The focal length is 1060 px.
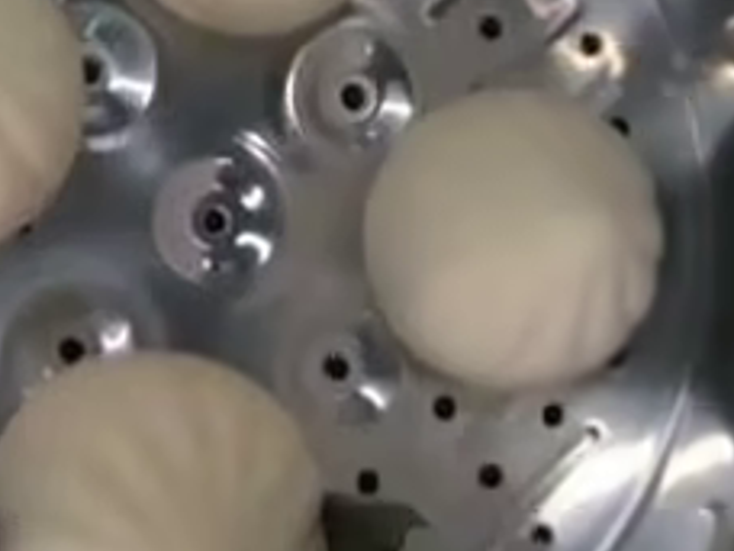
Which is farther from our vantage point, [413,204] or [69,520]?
[413,204]

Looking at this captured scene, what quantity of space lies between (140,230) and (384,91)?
0.077 meters

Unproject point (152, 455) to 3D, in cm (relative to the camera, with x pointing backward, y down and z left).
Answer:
(-22.7, 3.9, 4.7)

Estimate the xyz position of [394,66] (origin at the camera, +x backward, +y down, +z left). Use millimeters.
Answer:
(-299, -57, -6)

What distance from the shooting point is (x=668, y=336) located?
1.010 feet

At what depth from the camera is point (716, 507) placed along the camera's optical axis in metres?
0.282

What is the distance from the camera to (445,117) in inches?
11.14

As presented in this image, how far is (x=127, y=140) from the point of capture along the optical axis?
0.283 m

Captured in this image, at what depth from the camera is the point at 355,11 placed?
11.73 inches

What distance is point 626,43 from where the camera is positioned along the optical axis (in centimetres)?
31.4

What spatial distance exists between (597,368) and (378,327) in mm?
60

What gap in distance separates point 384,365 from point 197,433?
78mm

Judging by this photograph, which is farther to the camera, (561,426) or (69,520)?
(561,426)

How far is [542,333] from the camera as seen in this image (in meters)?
0.273

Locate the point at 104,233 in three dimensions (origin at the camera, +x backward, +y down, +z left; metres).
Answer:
(-0.278, -0.011, 0.070)

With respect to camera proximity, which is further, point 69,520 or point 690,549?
point 690,549

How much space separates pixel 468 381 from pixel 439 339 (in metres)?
0.017

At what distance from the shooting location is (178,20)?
0.945 ft

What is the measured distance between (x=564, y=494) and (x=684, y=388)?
42mm

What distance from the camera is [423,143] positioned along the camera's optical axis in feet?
0.923

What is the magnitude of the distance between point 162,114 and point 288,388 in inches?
3.22
